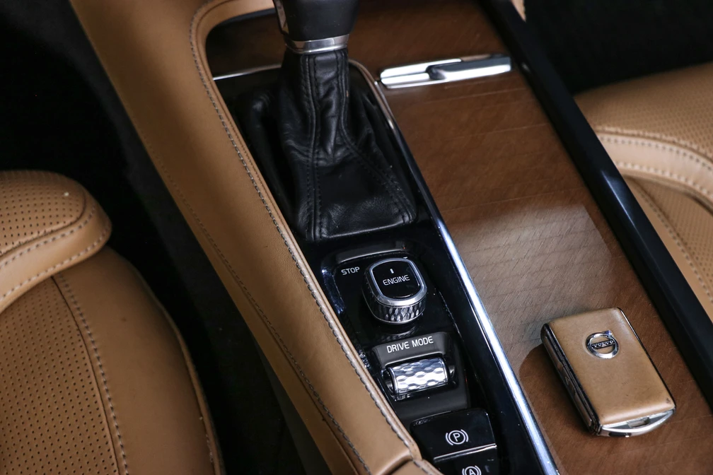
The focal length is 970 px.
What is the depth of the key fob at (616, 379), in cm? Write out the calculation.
Edges: (576, 314), (642, 434)
True size ≈ 7.5 cm
Size in pixels = √((642 − 576)² + (434 − 314)²) = 137 px
Distance from the camera = focal length × true size / size in pixels = 970 × 7.5 / 137 = 53.1 cm
